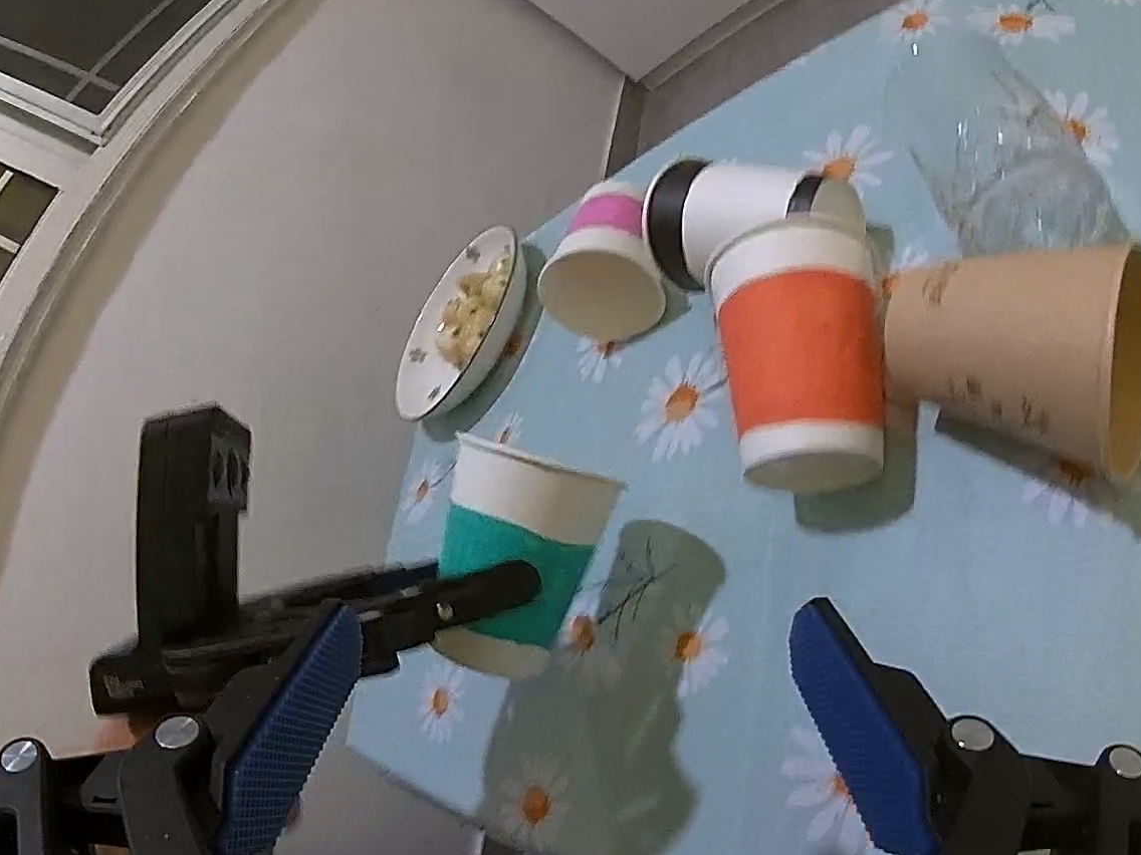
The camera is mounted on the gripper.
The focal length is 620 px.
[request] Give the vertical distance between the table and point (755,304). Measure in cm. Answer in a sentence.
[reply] It's 6.3 cm up.
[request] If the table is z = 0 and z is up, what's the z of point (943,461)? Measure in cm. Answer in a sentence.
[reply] Its height is 0.0 cm.
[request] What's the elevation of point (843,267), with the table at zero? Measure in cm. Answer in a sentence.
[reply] It's 4.8 cm up.
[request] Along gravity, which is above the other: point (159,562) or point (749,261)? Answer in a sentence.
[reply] Point (159,562) is higher.
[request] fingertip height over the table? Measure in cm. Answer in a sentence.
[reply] The tips are 13.1 cm up.
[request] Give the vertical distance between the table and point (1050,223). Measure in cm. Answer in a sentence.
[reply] Its height is 5.7 cm.
